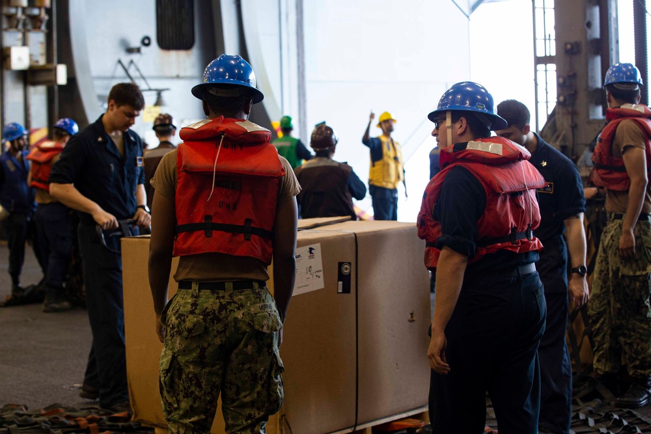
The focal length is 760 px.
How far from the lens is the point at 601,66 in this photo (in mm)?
6262

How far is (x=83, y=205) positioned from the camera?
4.38 meters

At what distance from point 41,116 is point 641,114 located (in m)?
12.2

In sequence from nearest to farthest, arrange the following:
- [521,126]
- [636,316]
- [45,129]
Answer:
[521,126] < [636,316] < [45,129]

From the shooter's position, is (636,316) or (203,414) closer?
(203,414)

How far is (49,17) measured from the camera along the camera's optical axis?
14180mm

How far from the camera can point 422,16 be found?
14.2m

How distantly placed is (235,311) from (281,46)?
45.5 feet

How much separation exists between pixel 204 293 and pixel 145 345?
4.55ft

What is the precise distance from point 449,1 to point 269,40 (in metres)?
4.22

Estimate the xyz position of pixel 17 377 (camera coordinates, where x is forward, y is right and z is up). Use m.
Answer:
(5.43, -2.19, -1.14)

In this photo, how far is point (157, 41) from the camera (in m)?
16.0

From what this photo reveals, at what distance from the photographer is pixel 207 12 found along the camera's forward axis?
16516 millimetres

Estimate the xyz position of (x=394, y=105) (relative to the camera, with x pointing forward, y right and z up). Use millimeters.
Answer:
(14812, 1349, 2178)

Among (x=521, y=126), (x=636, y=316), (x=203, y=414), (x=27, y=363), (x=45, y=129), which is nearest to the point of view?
(x=203, y=414)

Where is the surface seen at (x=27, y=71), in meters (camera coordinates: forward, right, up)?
(13.99, -5.47, 2.67)

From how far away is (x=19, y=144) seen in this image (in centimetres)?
894

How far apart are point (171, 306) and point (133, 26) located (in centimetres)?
1400

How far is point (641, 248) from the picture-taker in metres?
4.66

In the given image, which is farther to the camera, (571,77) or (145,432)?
(571,77)

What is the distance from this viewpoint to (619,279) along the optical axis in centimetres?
474

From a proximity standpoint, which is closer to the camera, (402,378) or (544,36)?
(402,378)

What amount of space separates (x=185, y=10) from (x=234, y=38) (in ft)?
3.94
